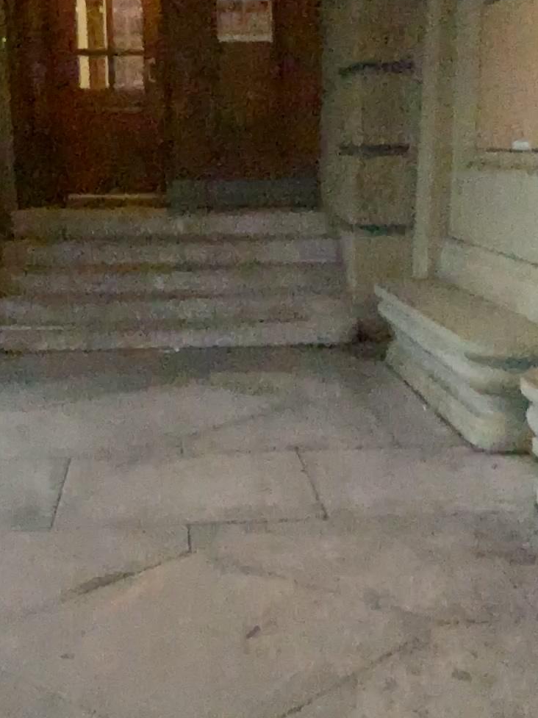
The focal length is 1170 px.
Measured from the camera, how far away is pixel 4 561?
3688mm

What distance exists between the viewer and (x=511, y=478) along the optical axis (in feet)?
14.8

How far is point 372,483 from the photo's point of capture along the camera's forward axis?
4.43m

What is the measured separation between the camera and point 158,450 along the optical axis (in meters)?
4.86

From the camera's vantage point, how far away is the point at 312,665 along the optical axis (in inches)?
116

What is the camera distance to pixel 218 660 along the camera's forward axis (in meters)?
2.99
